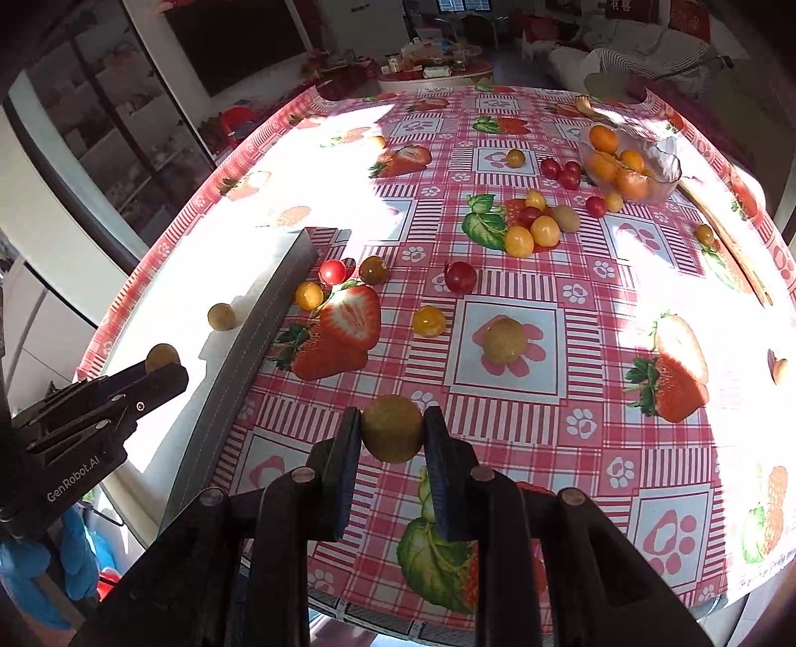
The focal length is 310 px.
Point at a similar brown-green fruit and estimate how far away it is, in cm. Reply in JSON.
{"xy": [393, 428], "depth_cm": 10.7}
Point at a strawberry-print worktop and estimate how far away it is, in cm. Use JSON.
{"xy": [622, 398], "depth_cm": 14.6}
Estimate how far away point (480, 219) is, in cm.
24.7
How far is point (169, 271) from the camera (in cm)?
30.3
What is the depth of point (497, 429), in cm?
16.0
